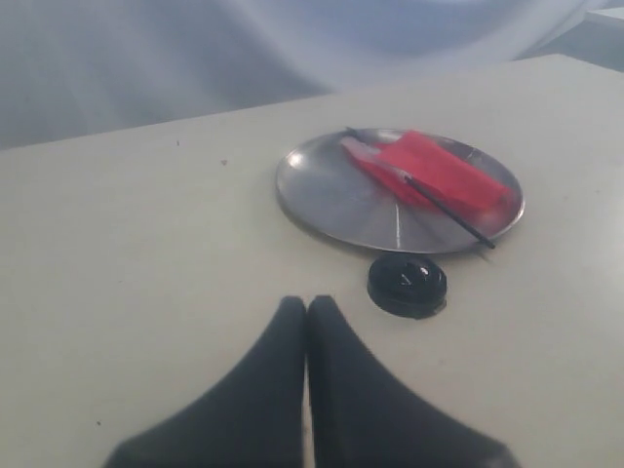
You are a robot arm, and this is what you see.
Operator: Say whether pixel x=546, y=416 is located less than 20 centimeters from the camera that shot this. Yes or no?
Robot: no
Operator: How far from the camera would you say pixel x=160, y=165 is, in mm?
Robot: 582 millimeters
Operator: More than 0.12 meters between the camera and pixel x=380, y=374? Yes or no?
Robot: no
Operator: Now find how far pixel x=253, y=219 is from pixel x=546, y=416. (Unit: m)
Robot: 0.300 meters
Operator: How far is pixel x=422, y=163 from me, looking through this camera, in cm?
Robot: 54.9 centimeters
